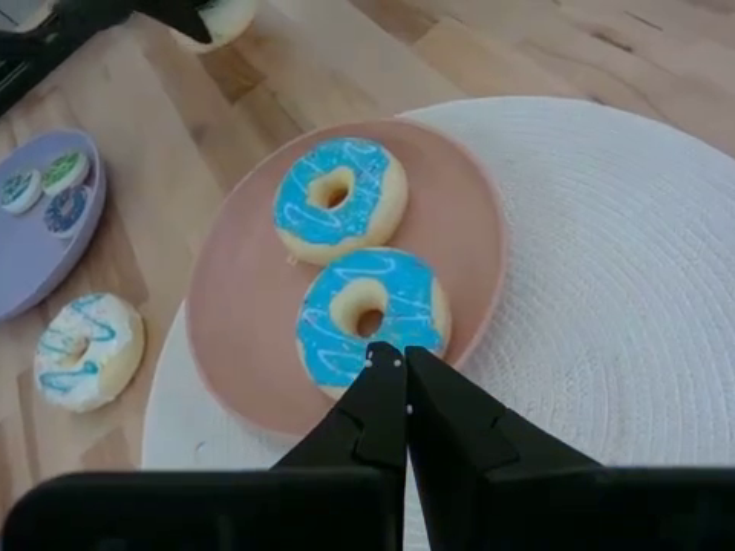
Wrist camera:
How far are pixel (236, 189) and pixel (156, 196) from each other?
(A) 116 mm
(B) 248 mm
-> A
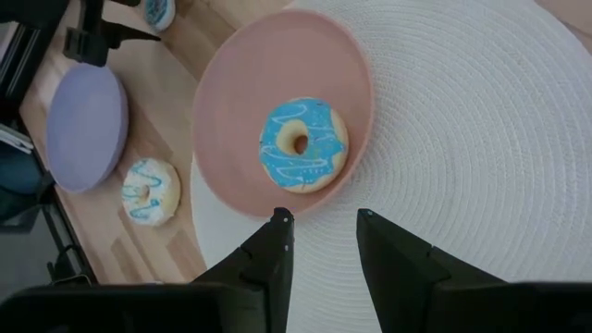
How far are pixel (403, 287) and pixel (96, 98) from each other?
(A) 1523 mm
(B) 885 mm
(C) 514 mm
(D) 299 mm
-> C
